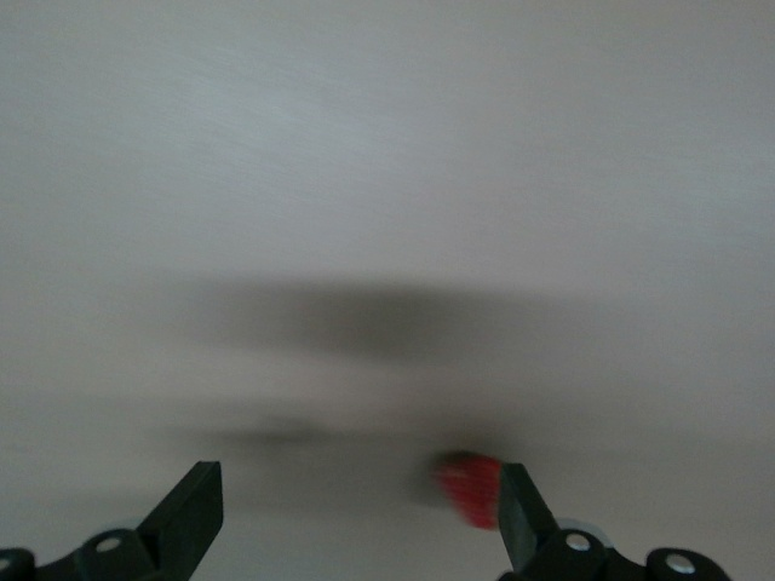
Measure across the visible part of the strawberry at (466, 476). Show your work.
True size ≈ 3.0 cm
Opposite edges: (464, 518), (468, 453)
Apparent size = √((468 - 464)² + (518 - 453)²) = 65 px
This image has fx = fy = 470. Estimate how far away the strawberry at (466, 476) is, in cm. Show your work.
Distance from the camera = focal length · true size / apparent size = 470 · 3.0 / 65 = 21.7 cm
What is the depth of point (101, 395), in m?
0.20
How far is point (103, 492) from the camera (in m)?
0.21
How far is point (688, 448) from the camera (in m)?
0.23
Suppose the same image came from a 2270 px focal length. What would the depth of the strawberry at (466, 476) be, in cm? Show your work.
Distance from the camera = focal length · true size / apparent size = 2270 · 3.0 / 65 = 104.8 cm
